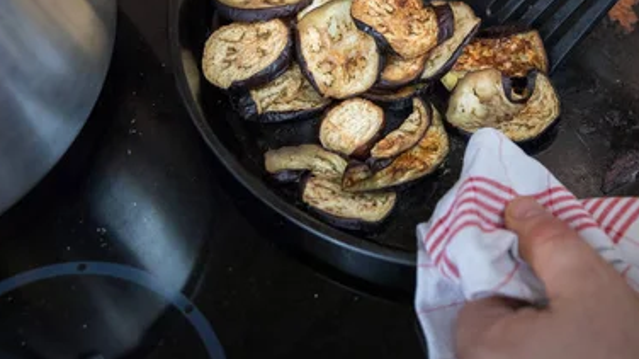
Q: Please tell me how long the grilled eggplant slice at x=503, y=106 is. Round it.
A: Approximately 2 inches
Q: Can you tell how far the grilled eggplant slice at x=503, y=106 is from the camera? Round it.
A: Approximately 24 inches
